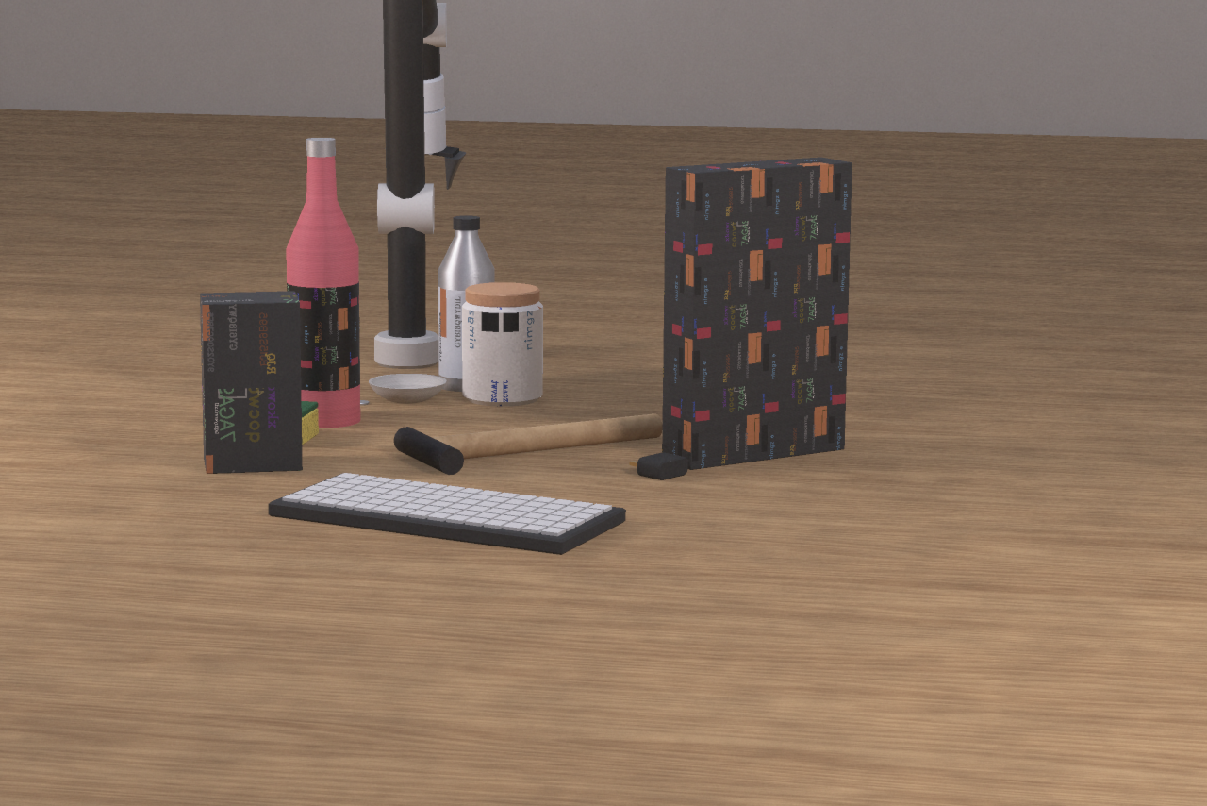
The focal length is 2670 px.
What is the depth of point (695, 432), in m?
2.640
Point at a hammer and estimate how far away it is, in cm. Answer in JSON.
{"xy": [521, 440], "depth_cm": 269.8}
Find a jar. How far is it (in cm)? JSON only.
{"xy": [502, 344], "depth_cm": 291.7}
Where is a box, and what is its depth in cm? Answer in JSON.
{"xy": [755, 310], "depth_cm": 265.1}
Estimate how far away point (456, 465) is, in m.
2.619
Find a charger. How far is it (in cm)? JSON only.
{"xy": [661, 466], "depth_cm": 259.6}
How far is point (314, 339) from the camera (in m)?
2.803
